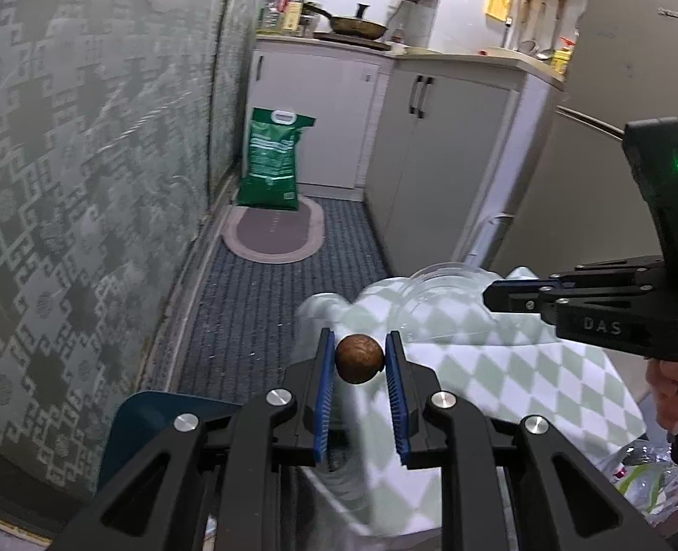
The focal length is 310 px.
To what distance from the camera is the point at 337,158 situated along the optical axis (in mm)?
1336

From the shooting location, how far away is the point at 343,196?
4.780 ft

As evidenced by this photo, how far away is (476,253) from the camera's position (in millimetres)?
614

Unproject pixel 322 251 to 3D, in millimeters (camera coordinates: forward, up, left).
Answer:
(1109, 85, 60)

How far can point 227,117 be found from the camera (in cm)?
105.6

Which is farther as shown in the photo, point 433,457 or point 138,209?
point 138,209

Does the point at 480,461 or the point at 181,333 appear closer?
the point at 480,461

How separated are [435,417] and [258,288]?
2.854ft

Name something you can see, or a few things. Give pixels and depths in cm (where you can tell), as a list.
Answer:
- small round brown nut-like ball [359,359]: 11.4 cm
- dark teal chair seat [159,426]
- oval mat [274,234]: 113.5 cm
- green bag [271,158]: 119.2 cm
- green-and-white checked cloth [514,371]: 23.4 cm
- cup [438,279]

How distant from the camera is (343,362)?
11.6cm

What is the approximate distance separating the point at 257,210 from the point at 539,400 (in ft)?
3.98

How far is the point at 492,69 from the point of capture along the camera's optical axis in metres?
0.47

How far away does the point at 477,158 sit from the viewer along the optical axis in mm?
543

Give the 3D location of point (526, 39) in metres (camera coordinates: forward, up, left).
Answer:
(0.859, 1.011, -0.789)

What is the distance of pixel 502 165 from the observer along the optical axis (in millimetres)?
498

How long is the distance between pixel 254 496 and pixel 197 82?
79.4cm

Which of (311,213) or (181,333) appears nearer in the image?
(181,333)

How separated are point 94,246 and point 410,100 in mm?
921
